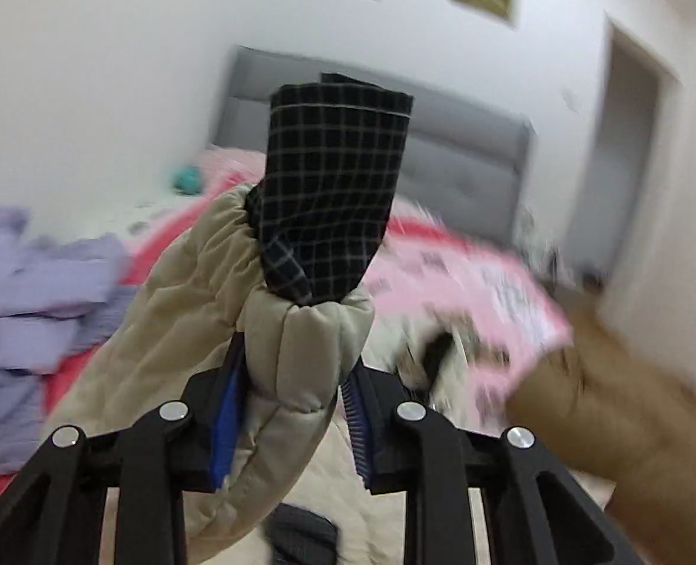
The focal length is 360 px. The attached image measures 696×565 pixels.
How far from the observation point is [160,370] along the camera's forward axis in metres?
0.11

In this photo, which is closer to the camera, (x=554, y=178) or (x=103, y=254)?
(x=103, y=254)

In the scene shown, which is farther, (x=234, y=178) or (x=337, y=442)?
(x=234, y=178)

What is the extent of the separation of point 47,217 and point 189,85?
83.0cm

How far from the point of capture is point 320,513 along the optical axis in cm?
27.8

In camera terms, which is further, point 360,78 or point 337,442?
point 360,78

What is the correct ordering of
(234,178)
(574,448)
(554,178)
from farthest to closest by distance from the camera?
(554,178), (234,178), (574,448)

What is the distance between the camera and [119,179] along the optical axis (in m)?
0.89

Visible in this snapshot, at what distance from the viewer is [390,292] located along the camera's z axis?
2.920 ft

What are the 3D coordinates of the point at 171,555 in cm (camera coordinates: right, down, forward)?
(-2.4, 4.1, 3.8)

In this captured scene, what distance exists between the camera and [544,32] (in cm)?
149.9

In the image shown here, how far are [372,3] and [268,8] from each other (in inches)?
20.98

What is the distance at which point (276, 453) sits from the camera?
9.9 centimetres

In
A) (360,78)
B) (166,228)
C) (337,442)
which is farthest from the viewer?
(360,78)

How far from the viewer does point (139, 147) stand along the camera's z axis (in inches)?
37.69

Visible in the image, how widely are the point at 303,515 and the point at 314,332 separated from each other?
26.1 cm

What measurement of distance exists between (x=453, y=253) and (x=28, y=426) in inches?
50.65

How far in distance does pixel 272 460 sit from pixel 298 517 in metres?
0.23

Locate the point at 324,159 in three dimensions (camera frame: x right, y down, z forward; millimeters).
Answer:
(-5, -31, 87)

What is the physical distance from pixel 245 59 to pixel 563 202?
1.98 meters

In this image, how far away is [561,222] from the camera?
6.485 feet

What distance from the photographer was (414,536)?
49mm

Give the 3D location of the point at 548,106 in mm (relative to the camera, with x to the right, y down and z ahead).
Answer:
(1192, -967, 1682)
